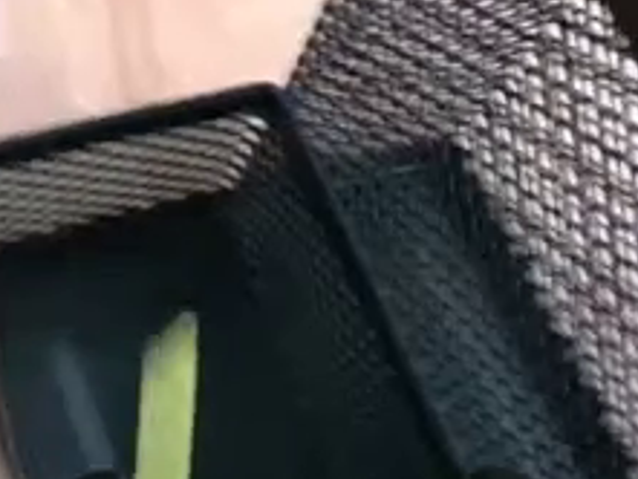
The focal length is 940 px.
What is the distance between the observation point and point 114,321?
5.97 inches

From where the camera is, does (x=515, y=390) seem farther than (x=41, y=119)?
No

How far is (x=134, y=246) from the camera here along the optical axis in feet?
0.520

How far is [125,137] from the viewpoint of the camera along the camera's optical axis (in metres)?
0.149

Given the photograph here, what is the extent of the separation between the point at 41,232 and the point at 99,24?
5.3cm

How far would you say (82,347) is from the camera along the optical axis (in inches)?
5.87

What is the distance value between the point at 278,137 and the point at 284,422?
0.048 m

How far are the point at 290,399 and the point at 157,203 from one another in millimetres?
41

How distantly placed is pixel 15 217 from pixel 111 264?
0.017m

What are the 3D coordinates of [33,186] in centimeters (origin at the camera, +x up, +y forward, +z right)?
(0.9, 14.8, -4.6)

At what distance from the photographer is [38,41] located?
0.595 ft

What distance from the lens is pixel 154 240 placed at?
16.0cm

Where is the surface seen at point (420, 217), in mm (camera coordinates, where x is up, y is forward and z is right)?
(3, 158, 16)

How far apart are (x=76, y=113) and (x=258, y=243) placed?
0.147 ft

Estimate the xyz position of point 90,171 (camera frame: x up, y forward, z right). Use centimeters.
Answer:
(1.1, 15.1, -3.7)

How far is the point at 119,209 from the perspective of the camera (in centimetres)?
15.9

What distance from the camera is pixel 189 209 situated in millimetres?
164

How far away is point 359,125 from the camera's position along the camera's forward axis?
160 mm

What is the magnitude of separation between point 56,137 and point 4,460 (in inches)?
2.03
